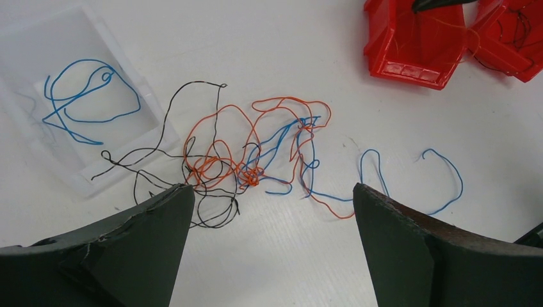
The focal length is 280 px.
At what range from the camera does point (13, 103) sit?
270 mm

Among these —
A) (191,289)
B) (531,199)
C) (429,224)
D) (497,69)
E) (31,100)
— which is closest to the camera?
(429,224)

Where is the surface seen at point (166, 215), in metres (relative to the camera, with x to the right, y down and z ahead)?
(-0.045, 0.024, 0.114)

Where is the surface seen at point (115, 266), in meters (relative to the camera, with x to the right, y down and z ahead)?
(-0.045, 0.031, 0.078)

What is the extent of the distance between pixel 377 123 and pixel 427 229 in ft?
1.18

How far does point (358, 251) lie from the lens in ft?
1.19

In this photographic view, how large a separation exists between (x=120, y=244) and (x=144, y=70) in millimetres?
356

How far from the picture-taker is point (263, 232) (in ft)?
1.14

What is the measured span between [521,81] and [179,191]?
627 millimetres

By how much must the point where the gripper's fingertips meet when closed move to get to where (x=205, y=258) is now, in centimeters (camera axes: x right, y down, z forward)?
(-8.1, 10.2, 17.9)

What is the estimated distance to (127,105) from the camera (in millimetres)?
356

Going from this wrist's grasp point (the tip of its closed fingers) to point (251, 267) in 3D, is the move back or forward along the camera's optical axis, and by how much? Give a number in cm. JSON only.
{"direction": "forward", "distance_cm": 18.5}

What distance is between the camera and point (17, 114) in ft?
0.87

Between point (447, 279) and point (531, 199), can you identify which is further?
point (531, 199)

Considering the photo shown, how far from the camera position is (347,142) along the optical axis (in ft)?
1.32

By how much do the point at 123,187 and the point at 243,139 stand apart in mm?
159

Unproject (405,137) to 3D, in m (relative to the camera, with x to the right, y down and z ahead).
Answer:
(0.197, -0.029, 0.421)

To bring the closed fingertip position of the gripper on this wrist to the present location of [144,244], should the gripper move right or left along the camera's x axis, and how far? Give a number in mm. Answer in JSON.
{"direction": "left", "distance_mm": 43}

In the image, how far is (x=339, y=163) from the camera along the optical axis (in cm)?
39.1

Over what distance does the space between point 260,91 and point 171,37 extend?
151 mm

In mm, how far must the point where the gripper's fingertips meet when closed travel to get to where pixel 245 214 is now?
211

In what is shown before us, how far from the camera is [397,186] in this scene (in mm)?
397

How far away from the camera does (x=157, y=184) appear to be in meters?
0.34

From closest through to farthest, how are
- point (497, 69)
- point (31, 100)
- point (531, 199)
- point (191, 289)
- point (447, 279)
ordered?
1. point (447, 279)
2. point (191, 289)
3. point (31, 100)
4. point (531, 199)
5. point (497, 69)

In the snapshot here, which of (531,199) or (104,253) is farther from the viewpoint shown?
(531,199)

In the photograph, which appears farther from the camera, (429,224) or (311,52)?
(311,52)

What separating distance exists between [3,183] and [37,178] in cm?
3.3
